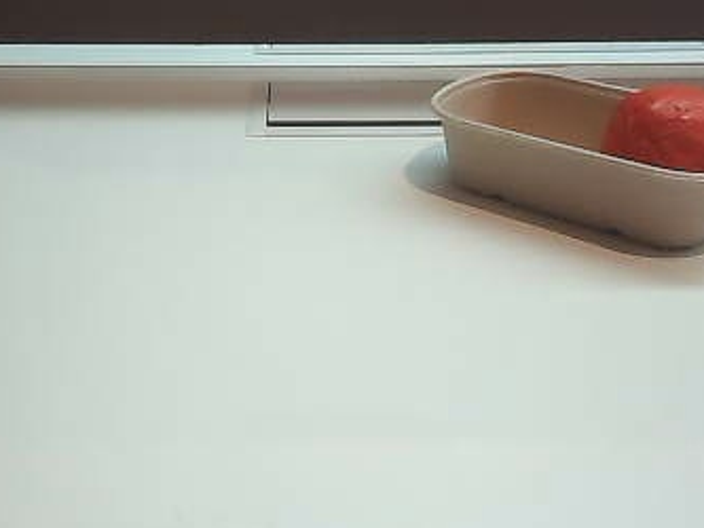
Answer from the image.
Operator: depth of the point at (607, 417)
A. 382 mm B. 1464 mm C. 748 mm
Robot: A. 382 mm
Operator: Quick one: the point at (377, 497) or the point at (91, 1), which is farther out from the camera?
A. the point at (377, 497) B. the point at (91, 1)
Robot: B. the point at (91, 1)
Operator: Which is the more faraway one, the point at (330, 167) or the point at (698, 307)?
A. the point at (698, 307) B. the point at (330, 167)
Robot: B. the point at (330, 167)
